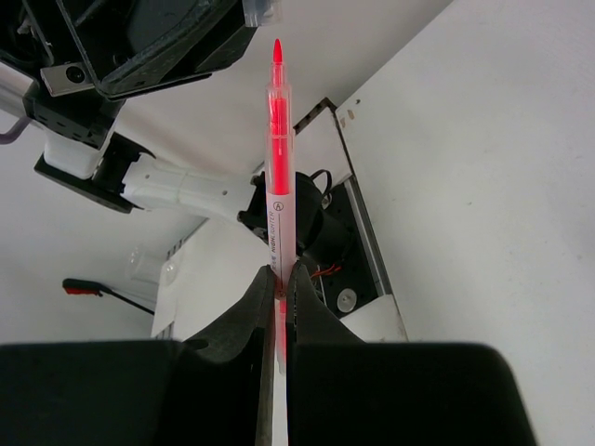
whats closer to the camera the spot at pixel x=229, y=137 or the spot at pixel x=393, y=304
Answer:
The spot at pixel x=393, y=304 is closest.
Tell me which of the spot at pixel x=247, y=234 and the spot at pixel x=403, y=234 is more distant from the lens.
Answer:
The spot at pixel x=247, y=234 is deeper.
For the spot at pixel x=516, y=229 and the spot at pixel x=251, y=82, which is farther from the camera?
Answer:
the spot at pixel x=251, y=82
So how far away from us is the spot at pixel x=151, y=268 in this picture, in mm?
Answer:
It's about 880 mm away.
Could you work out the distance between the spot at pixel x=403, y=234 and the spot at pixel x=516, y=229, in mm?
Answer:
Around 122 mm, point to point.
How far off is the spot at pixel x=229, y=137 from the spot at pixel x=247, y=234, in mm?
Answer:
Around 199 mm.
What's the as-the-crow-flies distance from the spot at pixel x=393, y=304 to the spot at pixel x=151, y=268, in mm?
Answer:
Roughly 664 mm.
